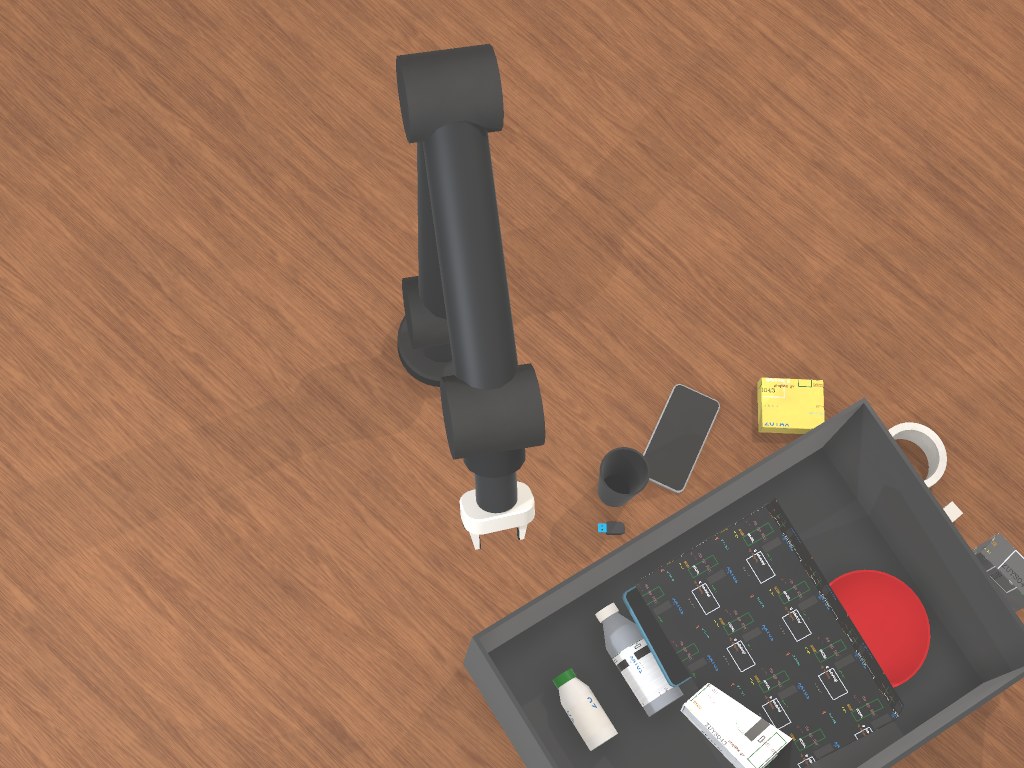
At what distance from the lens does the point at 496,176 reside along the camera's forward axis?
2521mm

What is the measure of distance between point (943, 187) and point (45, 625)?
4.721 feet

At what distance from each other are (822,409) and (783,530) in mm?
348

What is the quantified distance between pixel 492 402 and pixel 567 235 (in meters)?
0.655

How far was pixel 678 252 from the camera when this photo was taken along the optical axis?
8.224ft

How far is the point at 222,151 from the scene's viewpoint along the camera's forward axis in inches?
98.35

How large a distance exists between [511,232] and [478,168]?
2.054 ft

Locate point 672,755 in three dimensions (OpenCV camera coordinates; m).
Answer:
(0.214, 0.494, 2.282)

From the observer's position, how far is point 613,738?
2283 mm

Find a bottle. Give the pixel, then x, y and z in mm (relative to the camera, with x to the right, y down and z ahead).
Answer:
[636, 661], at (164, 366, 2262)

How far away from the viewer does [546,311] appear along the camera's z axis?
2.462 meters

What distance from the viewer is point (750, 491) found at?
240.0cm

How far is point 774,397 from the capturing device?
2.421m

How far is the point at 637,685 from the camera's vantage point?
7.422 ft

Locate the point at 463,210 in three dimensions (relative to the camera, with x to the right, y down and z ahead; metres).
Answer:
(-0.053, -0.189, 1.870)

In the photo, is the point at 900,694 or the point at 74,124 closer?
the point at 900,694

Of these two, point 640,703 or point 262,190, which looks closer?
point 640,703
